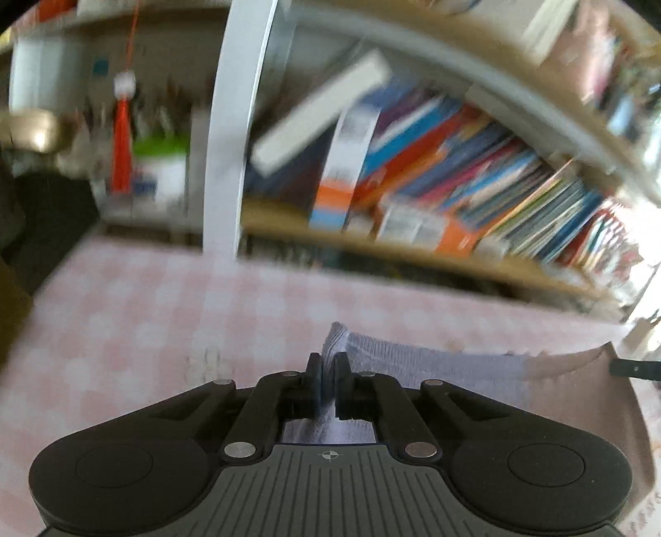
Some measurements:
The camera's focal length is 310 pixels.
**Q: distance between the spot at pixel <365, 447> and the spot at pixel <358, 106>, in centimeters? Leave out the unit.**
37.3

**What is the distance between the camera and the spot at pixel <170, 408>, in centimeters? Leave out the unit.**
7.3

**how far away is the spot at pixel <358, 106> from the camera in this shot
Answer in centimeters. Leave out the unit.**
33.3

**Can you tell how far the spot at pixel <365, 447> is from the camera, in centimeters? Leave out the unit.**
6.2

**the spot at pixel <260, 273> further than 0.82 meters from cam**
no

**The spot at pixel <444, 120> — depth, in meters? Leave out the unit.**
0.349

